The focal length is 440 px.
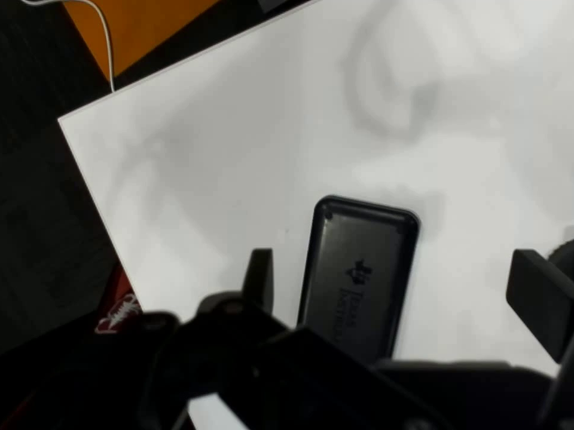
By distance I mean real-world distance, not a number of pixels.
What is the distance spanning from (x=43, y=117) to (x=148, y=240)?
1.069 m

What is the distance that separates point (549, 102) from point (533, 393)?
28.5 cm

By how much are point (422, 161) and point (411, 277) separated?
97 mm

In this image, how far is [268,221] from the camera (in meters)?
0.381

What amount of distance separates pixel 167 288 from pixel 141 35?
91.2cm

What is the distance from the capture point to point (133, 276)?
1.420 feet

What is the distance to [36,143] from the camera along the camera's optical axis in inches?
51.55

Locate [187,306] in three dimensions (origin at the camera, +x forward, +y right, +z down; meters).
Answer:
(0.426, -0.095, 0.088)

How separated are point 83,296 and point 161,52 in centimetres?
78.8

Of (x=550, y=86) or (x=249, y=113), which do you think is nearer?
(x=550, y=86)

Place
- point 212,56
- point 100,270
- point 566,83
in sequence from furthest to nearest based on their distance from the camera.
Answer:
1. point 100,270
2. point 212,56
3. point 566,83

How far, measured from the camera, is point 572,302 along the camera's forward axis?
0.396 feet

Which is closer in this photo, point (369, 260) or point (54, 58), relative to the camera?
point (369, 260)

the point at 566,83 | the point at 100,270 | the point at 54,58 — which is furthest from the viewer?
the point at 100,270

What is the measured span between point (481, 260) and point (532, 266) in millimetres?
218

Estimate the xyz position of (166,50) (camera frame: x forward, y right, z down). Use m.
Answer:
(1.170, -0.315, -0.433)

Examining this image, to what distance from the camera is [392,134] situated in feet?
1.105

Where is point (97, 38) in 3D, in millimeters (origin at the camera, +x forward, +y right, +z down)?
(1127, -475, -443)

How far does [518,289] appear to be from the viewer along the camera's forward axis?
149 mm

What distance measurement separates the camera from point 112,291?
655mm

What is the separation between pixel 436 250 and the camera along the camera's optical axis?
1.149ft

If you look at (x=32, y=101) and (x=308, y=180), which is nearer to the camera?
(x=308, y=180)

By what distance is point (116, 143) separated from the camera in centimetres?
39.9
